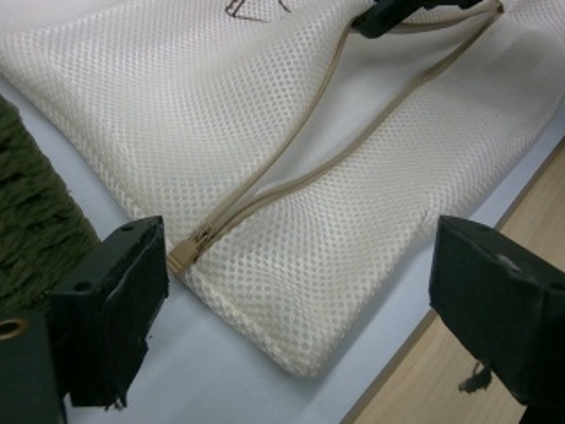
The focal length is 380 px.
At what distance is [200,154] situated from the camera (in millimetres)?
213

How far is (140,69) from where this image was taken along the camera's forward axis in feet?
0.811

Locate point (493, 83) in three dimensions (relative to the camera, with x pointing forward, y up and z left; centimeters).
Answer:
(28.6, 9.4, -15.5)

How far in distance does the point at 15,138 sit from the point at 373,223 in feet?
0.523

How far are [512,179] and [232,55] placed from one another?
20.0cm

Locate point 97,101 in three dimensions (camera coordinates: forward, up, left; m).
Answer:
(0.223, 0.065, 0.109)

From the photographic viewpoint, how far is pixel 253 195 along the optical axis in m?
0.198

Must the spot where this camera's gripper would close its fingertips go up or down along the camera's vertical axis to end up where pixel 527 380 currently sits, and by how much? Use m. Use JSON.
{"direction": "down", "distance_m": 0.022}

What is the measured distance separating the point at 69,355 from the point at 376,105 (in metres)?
0.230

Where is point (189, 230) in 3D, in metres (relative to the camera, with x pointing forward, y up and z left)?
(0.181, -0.009, 0.044)

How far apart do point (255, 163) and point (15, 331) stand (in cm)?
16.0

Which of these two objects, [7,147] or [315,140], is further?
[315,140]

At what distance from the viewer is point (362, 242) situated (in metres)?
0.196

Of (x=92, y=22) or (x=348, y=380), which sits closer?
(x=348, y=380)

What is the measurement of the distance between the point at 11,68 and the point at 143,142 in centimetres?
10.1

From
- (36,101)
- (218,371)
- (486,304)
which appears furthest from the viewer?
(36,101)

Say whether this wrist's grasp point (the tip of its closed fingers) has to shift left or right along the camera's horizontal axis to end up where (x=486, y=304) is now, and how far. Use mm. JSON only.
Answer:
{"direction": "right", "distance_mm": 35}

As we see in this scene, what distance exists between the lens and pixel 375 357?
0.171 m

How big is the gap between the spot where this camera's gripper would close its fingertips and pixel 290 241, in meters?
0.079

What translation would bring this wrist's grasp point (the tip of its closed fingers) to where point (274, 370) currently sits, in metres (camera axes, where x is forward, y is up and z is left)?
(0.048, -0.059, 0.009)

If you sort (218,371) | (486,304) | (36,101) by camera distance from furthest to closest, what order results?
(36,101) → (218,371) → (486,304)

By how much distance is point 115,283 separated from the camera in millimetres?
72

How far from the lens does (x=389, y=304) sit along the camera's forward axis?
186 mm

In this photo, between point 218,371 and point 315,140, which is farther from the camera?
point 315,140

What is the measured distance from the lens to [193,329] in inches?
6.54

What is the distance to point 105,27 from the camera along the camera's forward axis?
0.845ft
